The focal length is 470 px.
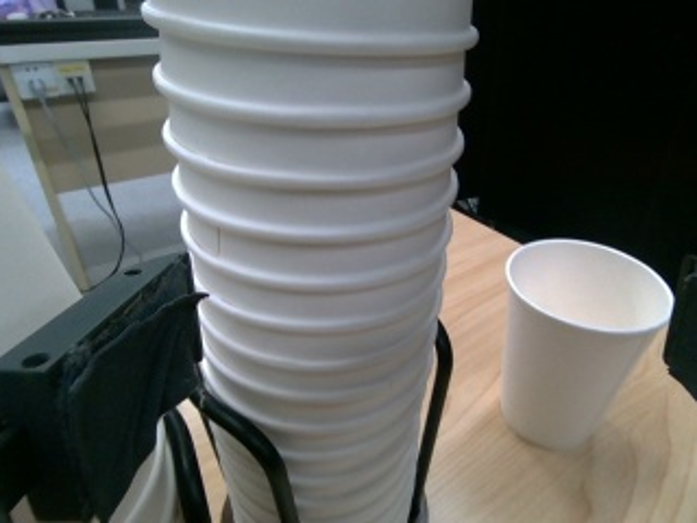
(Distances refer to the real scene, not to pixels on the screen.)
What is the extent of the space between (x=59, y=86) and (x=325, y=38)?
1.443 meters

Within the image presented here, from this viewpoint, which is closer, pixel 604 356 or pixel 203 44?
pixel 203 44

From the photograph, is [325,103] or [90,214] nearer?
[325,103]

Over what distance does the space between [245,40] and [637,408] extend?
1.113 feet

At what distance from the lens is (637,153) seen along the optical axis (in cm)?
100.9

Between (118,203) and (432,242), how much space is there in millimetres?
2226

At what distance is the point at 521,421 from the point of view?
11.28 inches

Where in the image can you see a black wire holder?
(275, 460)

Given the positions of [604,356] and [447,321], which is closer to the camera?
[604,356]

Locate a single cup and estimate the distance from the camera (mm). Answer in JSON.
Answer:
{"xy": [580, 345], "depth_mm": 227}

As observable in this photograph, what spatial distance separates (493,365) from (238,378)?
24.9cm

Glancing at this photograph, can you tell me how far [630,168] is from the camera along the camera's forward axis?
103.1 centimetres

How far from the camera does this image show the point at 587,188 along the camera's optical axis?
113.7cm

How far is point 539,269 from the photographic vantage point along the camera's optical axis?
28.9cm

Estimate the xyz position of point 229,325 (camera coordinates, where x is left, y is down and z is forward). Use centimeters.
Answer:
(3.5, 1.9, 14.2)

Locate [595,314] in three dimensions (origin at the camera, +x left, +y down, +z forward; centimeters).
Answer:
(-15.7, 3.4, 28.9)

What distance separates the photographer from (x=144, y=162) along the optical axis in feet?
4.855

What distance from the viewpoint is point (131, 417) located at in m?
0.072

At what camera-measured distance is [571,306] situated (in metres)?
0.299
